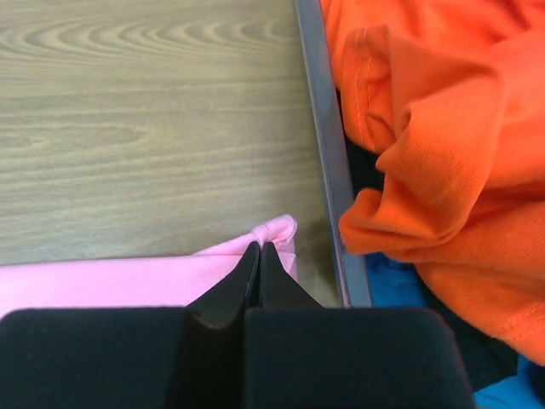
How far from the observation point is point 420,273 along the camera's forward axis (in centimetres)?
16.5

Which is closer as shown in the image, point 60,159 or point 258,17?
point 60,159

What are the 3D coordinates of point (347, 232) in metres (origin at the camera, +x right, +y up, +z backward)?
(0.030, -0.010, -0.136)

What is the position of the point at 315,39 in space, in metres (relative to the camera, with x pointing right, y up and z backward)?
(0.022, 0.090, -0.181)

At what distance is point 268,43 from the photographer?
25.7cm

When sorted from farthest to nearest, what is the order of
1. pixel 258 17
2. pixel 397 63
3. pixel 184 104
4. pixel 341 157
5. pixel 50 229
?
pixel 258 17 → pixel 184 104 → pixel 50 229 → pixel 341 157 → pixel 397 63

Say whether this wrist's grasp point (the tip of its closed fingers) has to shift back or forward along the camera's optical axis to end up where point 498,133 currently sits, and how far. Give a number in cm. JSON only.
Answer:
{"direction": "back", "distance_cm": 5.6}

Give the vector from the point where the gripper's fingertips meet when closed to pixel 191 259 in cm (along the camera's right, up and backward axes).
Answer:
(-4.7, -1.4, -6.4)

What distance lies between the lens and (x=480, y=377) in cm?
19.0

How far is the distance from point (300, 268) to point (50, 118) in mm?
195

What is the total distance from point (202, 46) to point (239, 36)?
1.17 inches

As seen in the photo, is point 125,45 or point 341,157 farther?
point 125,45

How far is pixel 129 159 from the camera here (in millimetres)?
225

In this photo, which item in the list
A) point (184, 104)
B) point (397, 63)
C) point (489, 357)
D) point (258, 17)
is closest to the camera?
point (397, 63)

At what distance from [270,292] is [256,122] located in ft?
0.578

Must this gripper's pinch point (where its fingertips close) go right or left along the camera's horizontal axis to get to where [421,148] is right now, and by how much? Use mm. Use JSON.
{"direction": "right", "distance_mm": 48}

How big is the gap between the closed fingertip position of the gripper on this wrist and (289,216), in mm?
78

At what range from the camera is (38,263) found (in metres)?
0.205

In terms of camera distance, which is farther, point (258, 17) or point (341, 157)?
point (258, 17)

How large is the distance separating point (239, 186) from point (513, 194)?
0.537ft

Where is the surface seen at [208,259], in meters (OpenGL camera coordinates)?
(-0.042, -0.033, -0.213)

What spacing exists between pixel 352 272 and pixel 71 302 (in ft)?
0.543

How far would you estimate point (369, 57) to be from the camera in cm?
16.0

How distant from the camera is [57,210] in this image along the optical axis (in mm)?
213

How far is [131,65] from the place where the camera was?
23.6 cm

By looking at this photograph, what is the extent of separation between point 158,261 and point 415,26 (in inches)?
7.76

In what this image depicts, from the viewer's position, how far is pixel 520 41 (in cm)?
13.2
